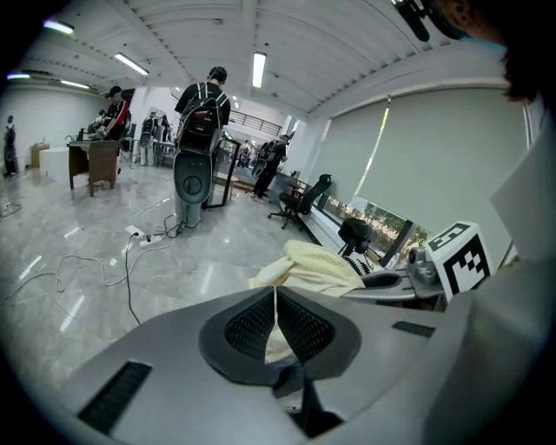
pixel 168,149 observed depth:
123.3 in
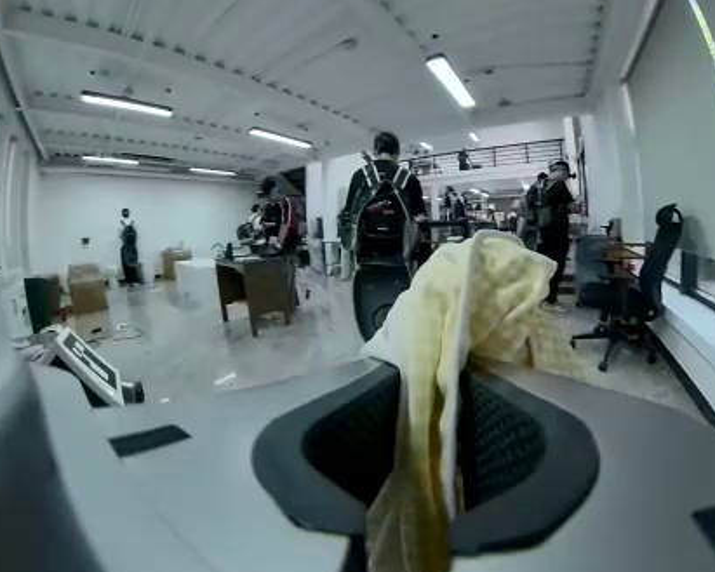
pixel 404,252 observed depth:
52.7 in
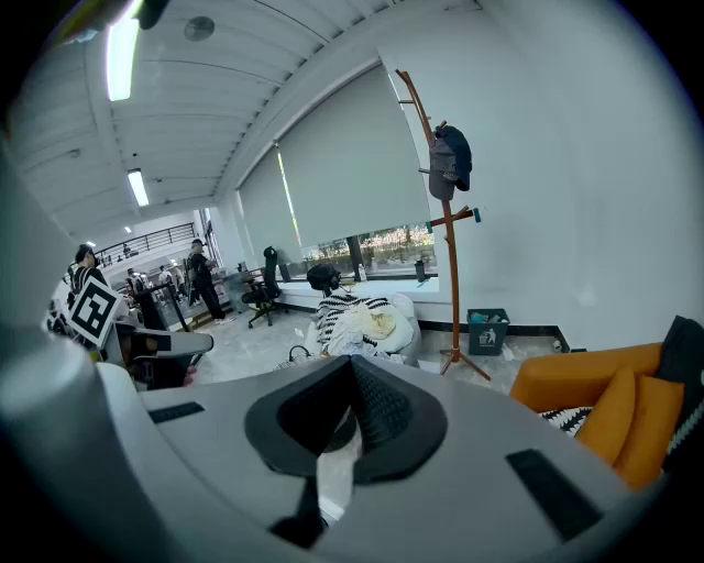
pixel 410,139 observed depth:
43.3 in
